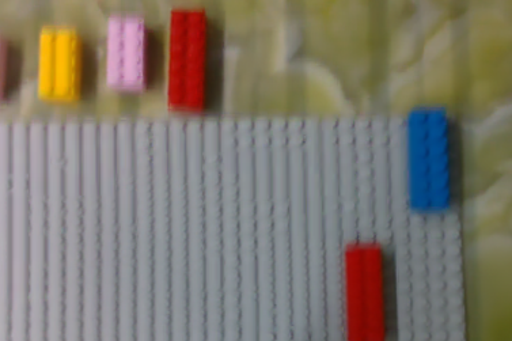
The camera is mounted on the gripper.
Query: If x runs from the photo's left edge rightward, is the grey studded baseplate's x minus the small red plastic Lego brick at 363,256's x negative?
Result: yes
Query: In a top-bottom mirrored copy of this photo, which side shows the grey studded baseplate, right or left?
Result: left
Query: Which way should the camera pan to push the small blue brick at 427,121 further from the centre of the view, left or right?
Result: left
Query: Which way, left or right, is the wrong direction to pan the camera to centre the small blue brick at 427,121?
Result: left
